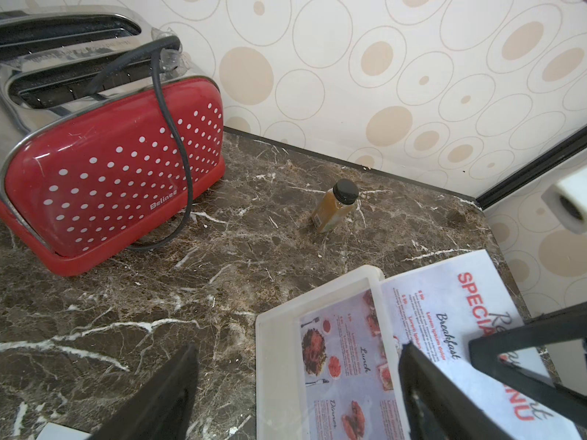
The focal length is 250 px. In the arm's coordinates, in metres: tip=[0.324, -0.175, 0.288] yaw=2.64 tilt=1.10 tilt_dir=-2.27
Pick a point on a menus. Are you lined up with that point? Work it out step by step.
Menus: pixel (350, 396)
Going straight down, the gripper lands at: (217, 387)
Error right in the image ≈ 0.092 m
Error up in the image ≈ -0.011 m
Image right, in the arm's axes = (cos(yaw), sin(yaw)) = (cos(2.64), sin(2.64)) = (-0.877, 0.481)
Image up, in the arm's axes = (-sin(yaw), cos(yaw)) = (-0.481, -0.877)
Move = error right × image right + error up × image up = 0.092 × (-0.877, 0.481) + (-0.011) × (-0.481, -0.877) = (-0.075, 0.054) m
Goal = tip + move = (0.324, -0.175) + (-0.075, 0.054) = (0.249, -0.121) m
Length of the move = √((-0.075)² + 0.054²) = 0.092 m
Lined up (within 0.02 m)? 0.092 ≥ 0.02, so no
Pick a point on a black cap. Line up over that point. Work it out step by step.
Black cap: pixel (345, 190)
Going straight down, the gripper lands at: (217, 387)
Error right in the image ≈ 0.150 m
Error up in the image ≈ 0.255 m
Image right, in the arm's axes = (cos(yaw), sin(yaw)) = (cos(2.64), sin(2.64)) = (-0.877, 0.481)
Image up, in the arm's axes = (-sin(yaw), cos(yaw)) = (-0.481, -0.877)
Move = error right × image right + error up × image up = 0.150 × (-0.877, 0.481) + 0.255 × (-0.481, -0.877) = (-0.254, -0.151) m
Goal = tip + move = (0.324, -0.175) + (-0.254, -0.151) = (0.070, -0.326) m
Length of the move = √((-0.254)² + (-0.151)²) = 0.295 m
Lined up already (within 0.02 m)? 0.295 ≥ 0.02, so no
